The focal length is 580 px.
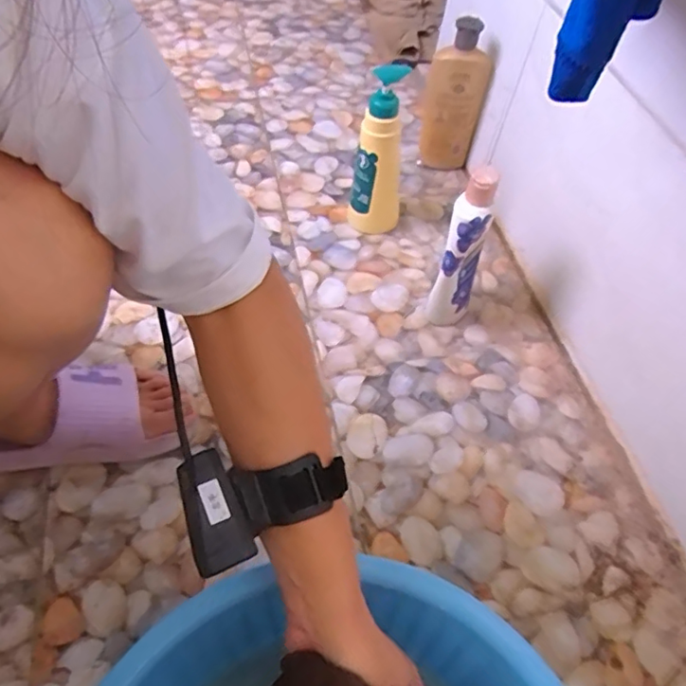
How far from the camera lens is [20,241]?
0.820 feet

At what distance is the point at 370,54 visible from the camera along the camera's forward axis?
1.134 m

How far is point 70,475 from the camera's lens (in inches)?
23.44

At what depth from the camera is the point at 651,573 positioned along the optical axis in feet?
1.910

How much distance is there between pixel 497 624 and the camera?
1.324ft

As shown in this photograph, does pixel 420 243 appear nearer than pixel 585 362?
No

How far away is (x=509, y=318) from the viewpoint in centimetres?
77.5

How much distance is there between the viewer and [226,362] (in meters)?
0.356

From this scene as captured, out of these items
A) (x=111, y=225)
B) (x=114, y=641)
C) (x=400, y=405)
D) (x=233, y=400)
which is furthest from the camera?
(x=400, y=405)

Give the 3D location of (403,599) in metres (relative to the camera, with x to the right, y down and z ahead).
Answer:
(0.044, 0.186, 0.420)

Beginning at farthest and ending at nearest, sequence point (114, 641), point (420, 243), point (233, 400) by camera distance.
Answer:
point (420, 243) > point (114, 641) > point (233, 400)

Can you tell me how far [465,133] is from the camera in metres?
0.873

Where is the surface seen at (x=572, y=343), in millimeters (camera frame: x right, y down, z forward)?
(285, 1, 717)

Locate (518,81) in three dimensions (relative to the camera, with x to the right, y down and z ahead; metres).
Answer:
(0.238, -0.355, 0.782)

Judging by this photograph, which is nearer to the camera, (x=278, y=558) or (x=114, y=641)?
(x=278, y=558)

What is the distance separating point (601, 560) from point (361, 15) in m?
1.125

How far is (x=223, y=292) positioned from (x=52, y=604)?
1.247 ft

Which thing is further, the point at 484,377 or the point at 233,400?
the point at 484,377

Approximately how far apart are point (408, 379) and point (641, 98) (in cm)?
37.9

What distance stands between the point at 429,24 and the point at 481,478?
968 mm

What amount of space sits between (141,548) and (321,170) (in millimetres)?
630

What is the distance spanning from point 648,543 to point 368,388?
33.7cm

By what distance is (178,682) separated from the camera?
16.52 inches
